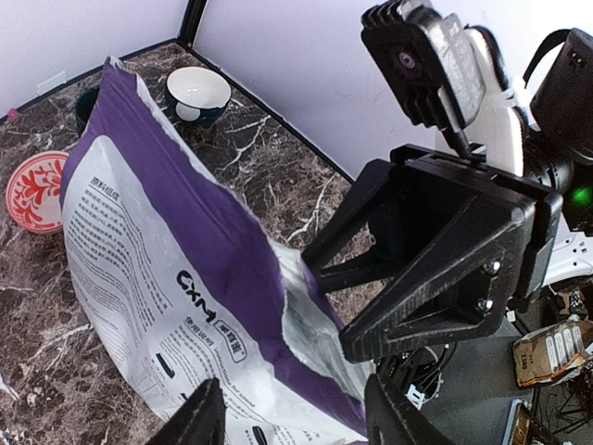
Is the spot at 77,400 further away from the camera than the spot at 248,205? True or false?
False.
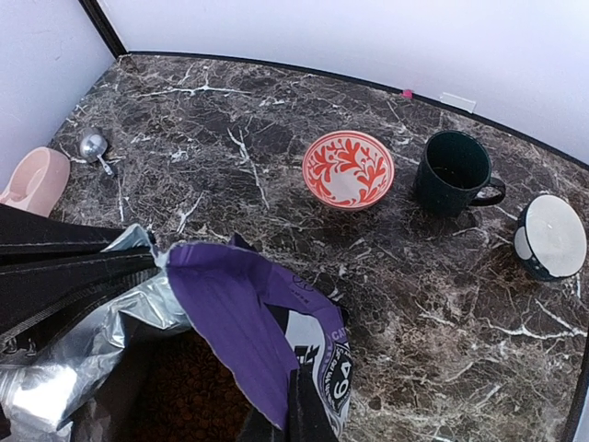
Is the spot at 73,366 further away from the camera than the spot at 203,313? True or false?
True.
